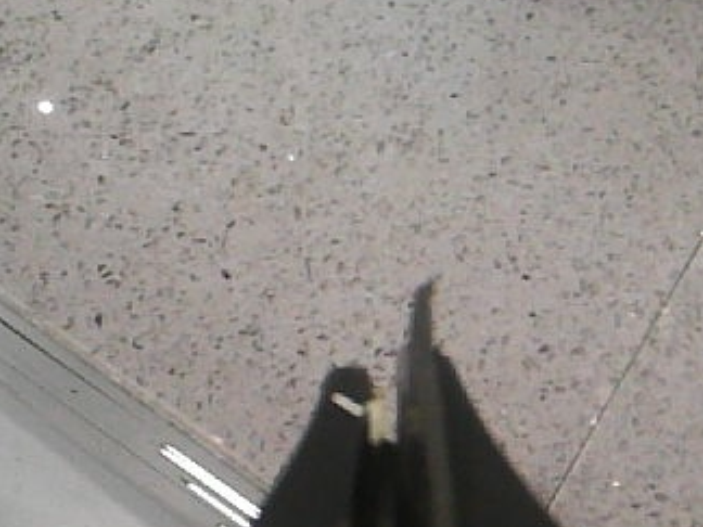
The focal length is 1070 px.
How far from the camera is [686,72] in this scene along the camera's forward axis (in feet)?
1.035

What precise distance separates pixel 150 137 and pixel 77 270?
4.4cm

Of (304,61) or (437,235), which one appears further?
(304,61)

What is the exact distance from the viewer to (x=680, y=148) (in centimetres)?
30.6

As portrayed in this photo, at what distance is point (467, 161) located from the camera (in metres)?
0.304

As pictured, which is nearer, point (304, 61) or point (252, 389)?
point (252, 389)

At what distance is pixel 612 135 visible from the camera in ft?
1.008

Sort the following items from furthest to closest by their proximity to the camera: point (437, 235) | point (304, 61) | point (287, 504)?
point (304, 61) → point (437, 235) → point (287, 504)

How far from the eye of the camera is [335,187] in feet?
0.987

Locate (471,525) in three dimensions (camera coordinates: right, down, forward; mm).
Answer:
(9, 20, 83)

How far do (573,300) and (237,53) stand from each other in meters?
0.123

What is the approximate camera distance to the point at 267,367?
282mm

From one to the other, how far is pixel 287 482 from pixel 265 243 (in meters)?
0.206

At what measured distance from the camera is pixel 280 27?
0.321m

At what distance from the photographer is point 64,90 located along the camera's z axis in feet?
1.026

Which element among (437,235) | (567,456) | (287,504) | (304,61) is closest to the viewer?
(287,504)

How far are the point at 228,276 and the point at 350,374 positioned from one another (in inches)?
7.18

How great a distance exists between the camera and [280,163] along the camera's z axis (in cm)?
30.4

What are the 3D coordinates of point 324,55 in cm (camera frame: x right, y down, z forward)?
(-0.8, -6.3, 31.8)

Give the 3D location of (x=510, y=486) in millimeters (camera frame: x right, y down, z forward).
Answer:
(13, 18, 89)

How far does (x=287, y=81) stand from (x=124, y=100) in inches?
1.88

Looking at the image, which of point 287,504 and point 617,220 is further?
point 617,220

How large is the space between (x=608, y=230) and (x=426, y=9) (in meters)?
0.089
